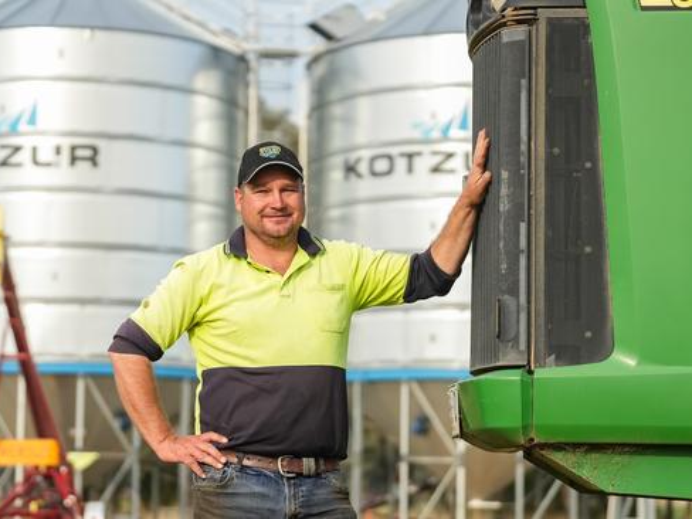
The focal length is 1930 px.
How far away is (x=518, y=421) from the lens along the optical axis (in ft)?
17.2

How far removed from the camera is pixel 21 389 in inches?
1221

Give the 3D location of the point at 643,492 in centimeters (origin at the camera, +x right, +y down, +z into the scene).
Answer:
(80, 63, 523)

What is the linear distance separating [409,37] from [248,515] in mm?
25467

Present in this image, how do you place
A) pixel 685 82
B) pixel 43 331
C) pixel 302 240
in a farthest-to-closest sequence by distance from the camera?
pixel 43 331 → pixel 302 240 → pixel 685 82

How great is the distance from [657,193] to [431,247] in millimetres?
1056

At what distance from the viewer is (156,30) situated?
31386 millimetres

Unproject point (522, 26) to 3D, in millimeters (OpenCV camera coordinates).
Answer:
(503, -665, 5518)

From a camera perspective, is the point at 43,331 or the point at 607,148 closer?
the point at 607,148

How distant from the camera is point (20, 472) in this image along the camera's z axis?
30707 millimetres

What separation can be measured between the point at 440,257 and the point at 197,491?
1.04 metres

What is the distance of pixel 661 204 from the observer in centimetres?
510

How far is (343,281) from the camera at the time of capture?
6.00 metres

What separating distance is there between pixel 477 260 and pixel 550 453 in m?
0.80

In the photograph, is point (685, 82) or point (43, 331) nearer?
point (685, 82)

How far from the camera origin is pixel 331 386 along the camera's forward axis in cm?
582

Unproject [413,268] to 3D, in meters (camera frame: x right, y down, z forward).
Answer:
(0.21, 0.03, 6.10)

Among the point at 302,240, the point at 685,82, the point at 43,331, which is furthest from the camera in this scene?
the point at 43,331

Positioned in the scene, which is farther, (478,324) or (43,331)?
(43,331)

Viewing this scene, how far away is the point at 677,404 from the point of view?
499 centimetres

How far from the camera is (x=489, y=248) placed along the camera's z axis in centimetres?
564

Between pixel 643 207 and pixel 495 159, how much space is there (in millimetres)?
625

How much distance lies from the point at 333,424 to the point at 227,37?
2946cm
